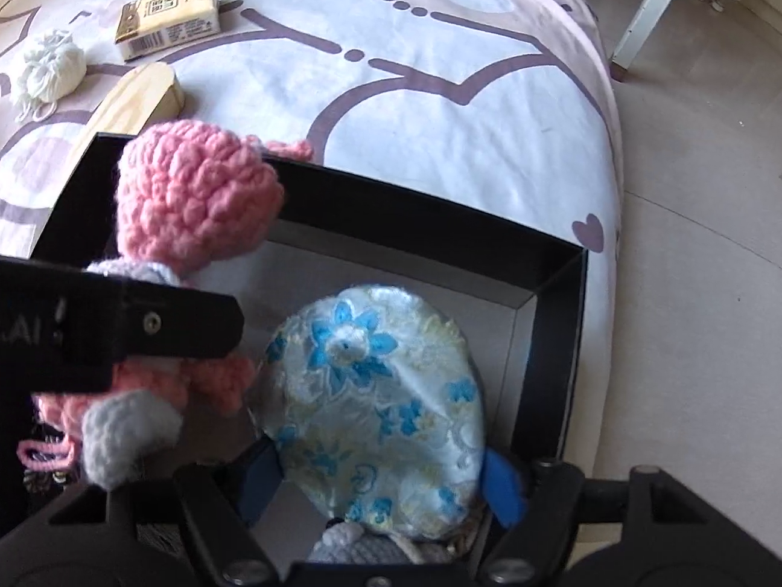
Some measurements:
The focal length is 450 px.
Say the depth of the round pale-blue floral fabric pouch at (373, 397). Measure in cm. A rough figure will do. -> That's 13 centimeters.
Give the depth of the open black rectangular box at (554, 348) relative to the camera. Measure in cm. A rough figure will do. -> It's roughly 15 centimeters from the lens.
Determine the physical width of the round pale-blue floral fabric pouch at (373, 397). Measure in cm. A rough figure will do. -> roughly 7 centimeters
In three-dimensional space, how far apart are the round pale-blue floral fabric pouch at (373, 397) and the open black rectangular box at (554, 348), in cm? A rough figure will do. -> Best guess: 7 centimeters.
